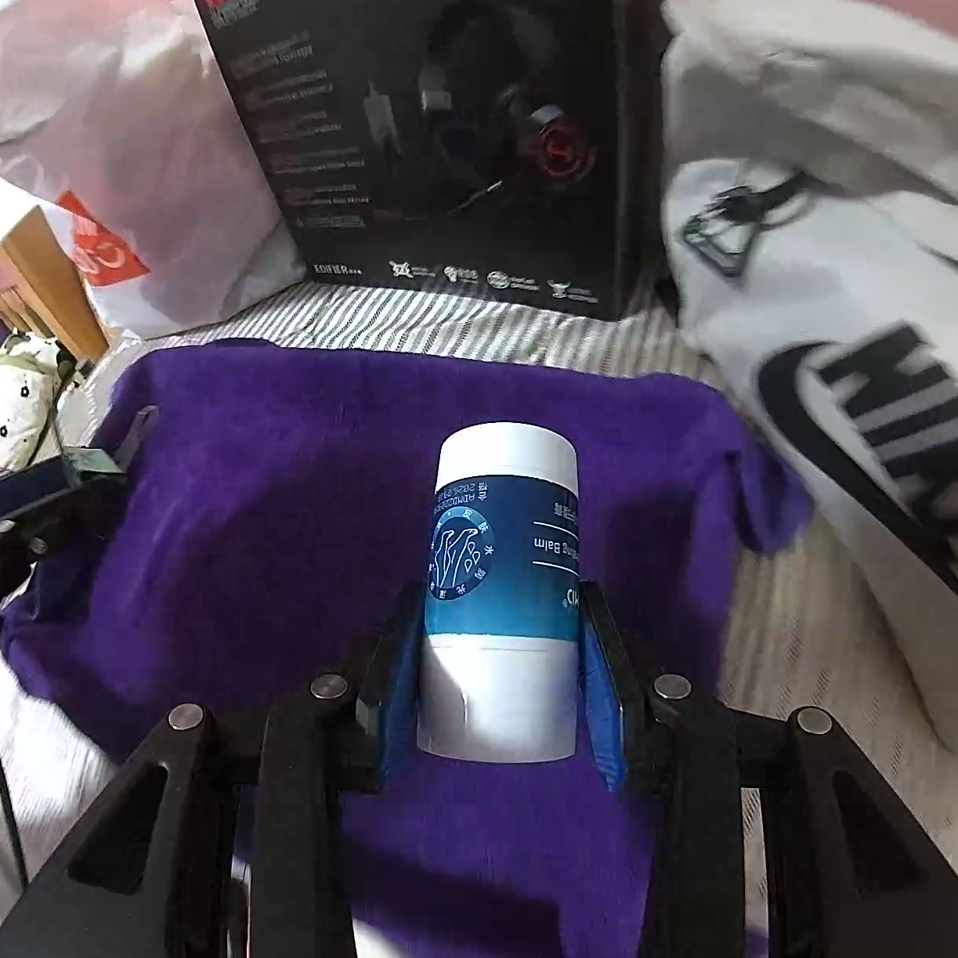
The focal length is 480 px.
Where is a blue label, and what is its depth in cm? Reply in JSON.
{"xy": [505, 535], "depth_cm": 10.3}
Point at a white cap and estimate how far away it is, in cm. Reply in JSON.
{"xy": [483, 450], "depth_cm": 11.2}
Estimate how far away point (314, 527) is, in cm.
20.0
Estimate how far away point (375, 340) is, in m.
0.27
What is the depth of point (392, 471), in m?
0.21
